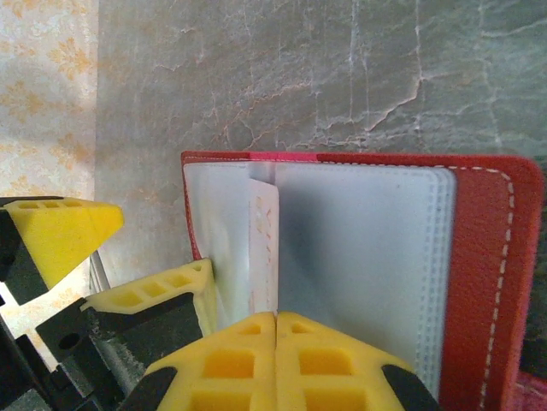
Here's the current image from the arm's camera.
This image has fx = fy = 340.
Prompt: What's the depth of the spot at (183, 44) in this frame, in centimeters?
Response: 20.9 centimeters

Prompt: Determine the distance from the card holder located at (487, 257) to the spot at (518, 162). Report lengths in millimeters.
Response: 19 millimeters

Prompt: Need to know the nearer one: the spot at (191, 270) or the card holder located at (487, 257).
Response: the card holder located at (487, 257)

